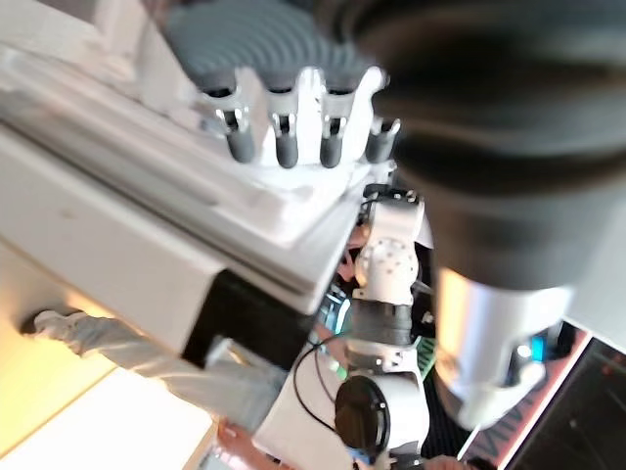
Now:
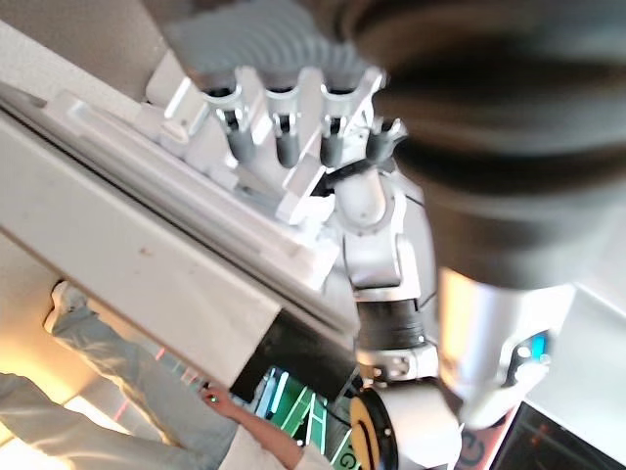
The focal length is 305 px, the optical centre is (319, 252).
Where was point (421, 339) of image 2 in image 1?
hidden
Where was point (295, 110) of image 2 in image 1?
on the gripper
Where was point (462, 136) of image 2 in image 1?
on the gripper
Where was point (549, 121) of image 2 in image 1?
on the gripper
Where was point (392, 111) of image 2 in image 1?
on the gripper
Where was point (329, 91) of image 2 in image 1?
on the gripper
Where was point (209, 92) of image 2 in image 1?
on the gripper
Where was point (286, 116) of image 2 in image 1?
on the gripper
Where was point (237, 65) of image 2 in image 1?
on the gripper
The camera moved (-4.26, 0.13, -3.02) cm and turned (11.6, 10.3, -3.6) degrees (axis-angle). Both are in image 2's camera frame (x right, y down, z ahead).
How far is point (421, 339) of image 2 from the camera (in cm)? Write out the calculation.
In image 1: hidden, so can't triangulate
Estimated depth ≈ 26.0 cm
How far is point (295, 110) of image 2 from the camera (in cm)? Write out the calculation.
In image 1: it moves with the camera, so can't triangulate
Estimated depth ≈ 13.9 cm
